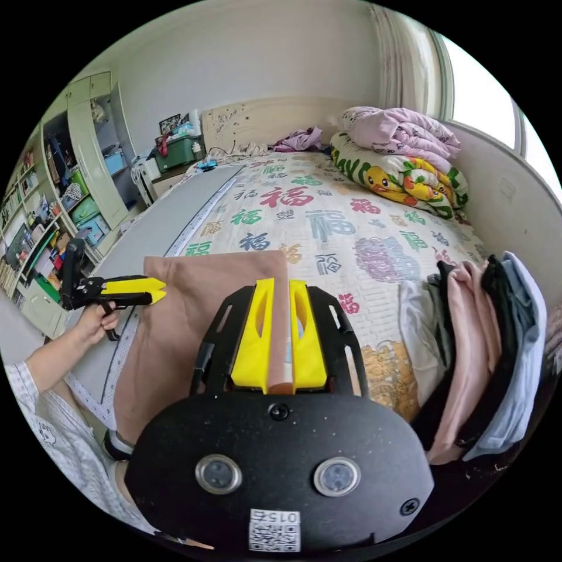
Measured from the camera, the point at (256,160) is 133.4 cm away.
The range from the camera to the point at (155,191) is 158.2 cm.
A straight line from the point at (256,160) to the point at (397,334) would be 174.1 cm long.
